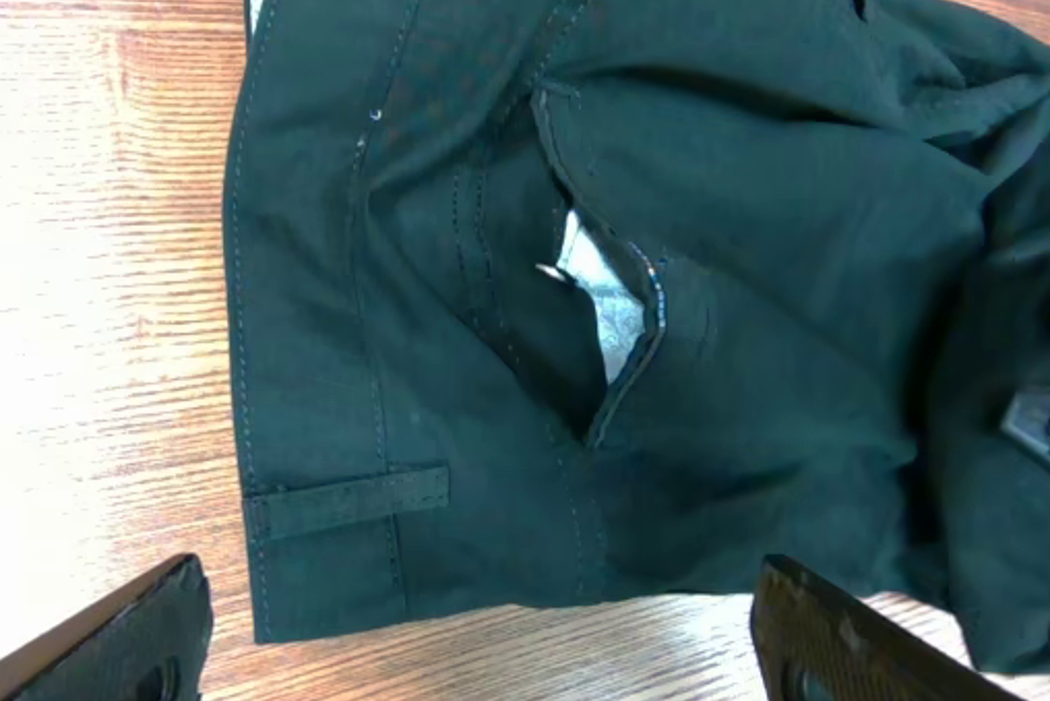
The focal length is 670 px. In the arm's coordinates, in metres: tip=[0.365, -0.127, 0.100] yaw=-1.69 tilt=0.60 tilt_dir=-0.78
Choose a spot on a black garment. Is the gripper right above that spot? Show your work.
Black garment: pixel (846, 170)
Where the gripper would land: (363, 487)
Error right in the picture ≈ 0.188 m
Error up in the picture ≈ 0.105 m
Picture right, in the arm's axes = (cos(yaw), sin(yaw)) = (cos(-1.69), sin(-1.69)) = (-0.119, -0.993)
Picture up, in the arm's axes = (-sin(yaw), cos(yaw)) = (0.993, -0.119)
Move = error right × picture right + error up × picture up = 0.188 × (-0.119, -0.993) + 0.105 × (0.993, -0.119) = (0.082, -0.199) m
Goal = tip + move = (0.365, -0.127) + (0.082, -0.199) = (0.447, -0.326) m
Distance to move = √(0.082² + (-0.199)²) = 0.215 m
Lined up (within 0.02 m)? 0.215 ≥ 0.02, so no
